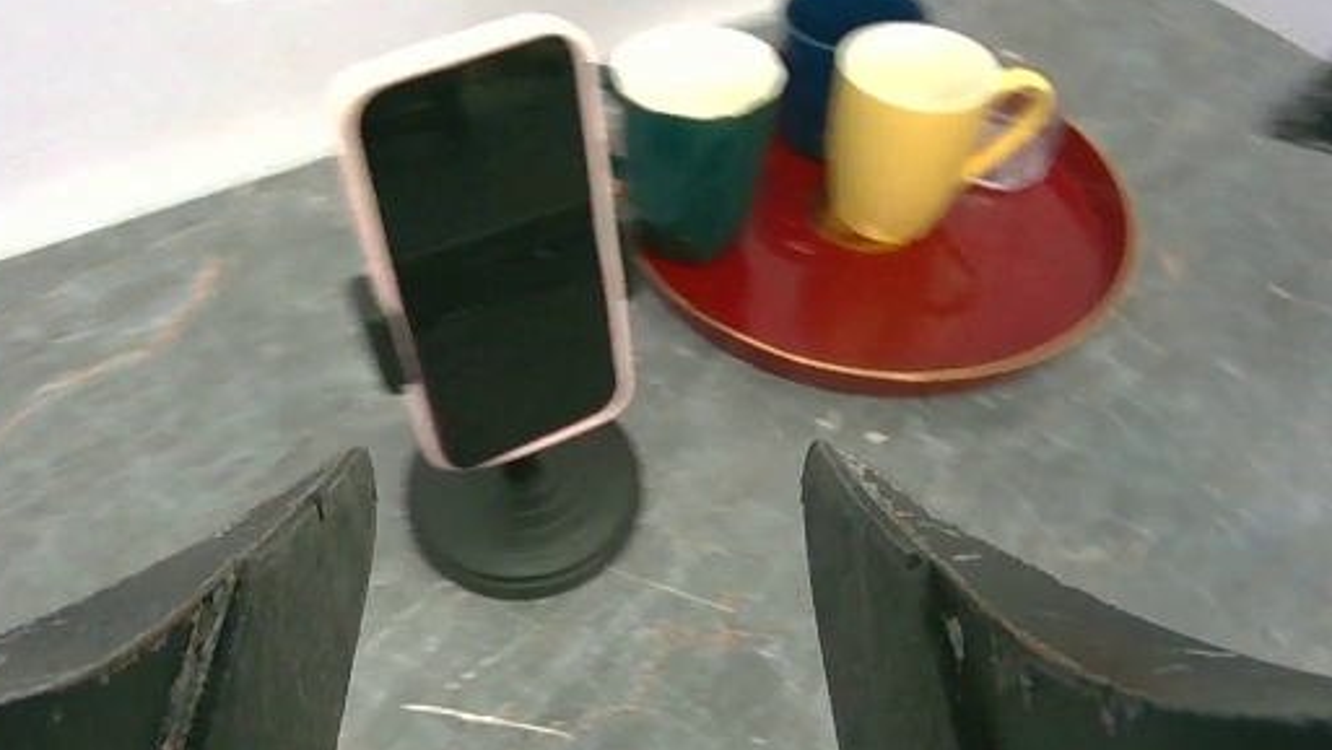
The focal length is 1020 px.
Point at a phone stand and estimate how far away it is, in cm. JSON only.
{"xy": [530, 525], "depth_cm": 45.7}
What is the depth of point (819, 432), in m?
0.509
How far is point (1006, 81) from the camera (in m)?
0.541
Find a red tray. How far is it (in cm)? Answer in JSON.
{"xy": [1021, 271], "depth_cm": 58.0}
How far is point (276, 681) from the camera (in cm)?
10.3
